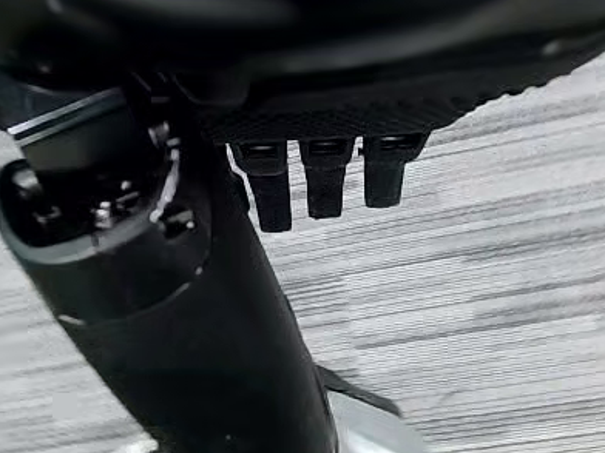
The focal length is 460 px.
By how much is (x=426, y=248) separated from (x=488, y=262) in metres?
0.07

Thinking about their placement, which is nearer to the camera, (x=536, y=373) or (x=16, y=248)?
(x=16, y=248)

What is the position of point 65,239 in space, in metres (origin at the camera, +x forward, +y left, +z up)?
(0.059, 0.031, -0.002)

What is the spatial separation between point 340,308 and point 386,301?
0.193 feet

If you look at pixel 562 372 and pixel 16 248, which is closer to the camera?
pixel 16 248

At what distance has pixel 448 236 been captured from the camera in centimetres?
59.5

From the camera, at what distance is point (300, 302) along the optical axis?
60.0 centimetres

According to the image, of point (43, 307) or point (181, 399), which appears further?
point (43, 307)

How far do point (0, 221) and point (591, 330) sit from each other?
0.65 metres

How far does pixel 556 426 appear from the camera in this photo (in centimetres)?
56.0

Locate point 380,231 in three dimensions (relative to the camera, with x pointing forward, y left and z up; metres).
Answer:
(0.604, -0.099, -0.008)

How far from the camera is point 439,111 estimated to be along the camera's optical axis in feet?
0.22

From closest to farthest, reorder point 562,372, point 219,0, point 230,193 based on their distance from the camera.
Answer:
point 219,0
point 230,193
point 562,372

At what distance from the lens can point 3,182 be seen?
0.194ft

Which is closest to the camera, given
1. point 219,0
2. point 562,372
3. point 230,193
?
point 219,0

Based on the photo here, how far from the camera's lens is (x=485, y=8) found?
0.05 metres

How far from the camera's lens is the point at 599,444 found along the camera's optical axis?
0.56 meters

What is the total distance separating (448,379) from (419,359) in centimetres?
4.2

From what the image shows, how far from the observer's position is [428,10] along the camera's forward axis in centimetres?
5.0

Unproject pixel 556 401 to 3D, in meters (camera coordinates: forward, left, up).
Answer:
(0.564, -0.301, -0.210)

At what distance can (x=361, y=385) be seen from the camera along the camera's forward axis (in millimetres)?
577

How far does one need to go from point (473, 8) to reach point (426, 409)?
0.59m
